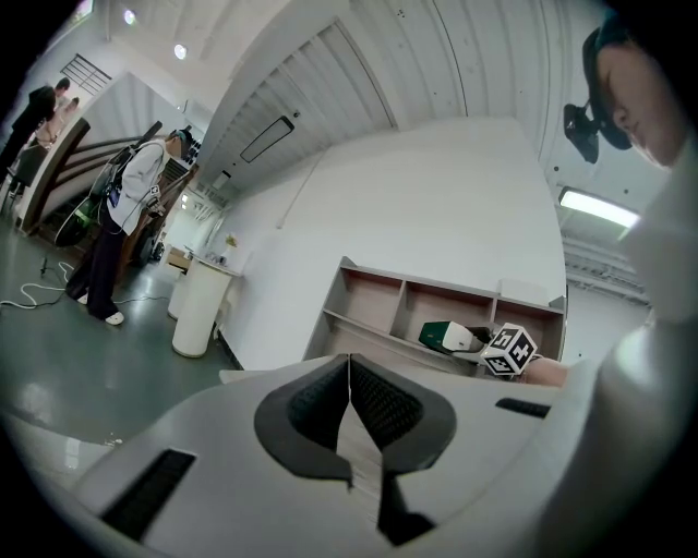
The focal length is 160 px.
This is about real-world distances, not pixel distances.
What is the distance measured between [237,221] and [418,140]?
3.028 metres

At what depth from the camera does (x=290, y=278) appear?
114.4 centimetres

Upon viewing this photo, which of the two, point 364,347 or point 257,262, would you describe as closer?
point 364,347

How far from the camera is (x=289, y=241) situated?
1337 millimetres

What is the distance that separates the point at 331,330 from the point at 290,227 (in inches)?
41.41

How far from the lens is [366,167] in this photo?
3.936 ft

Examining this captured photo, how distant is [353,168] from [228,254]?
4.926 ft

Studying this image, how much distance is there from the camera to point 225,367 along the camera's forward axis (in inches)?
43.94

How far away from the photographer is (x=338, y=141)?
1716 mm

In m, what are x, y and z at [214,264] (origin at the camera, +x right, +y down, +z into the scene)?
(-0.992, -0.092, 1.019)

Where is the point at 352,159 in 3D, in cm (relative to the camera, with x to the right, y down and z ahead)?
(3.8, -110.9, 136.5)

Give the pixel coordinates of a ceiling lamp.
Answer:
[596,207]

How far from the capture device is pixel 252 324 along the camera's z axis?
1.202 metres

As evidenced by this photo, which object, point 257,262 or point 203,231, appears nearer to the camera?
point 257,262

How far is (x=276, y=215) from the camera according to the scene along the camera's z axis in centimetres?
170.7

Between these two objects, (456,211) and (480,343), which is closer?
(480,343)

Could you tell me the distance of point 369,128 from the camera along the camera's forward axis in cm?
143.3

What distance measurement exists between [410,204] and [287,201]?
1.415 metres
